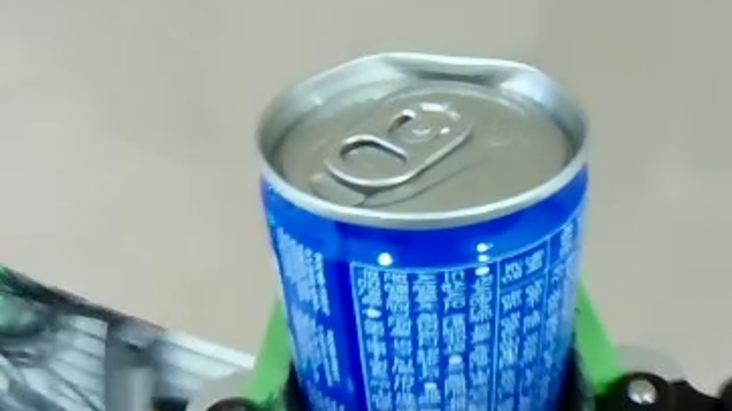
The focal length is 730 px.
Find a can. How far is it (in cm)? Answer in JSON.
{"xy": [425, 191], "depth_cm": 9.9}
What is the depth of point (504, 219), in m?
0.10
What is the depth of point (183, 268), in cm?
38.7
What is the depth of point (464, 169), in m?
0.10
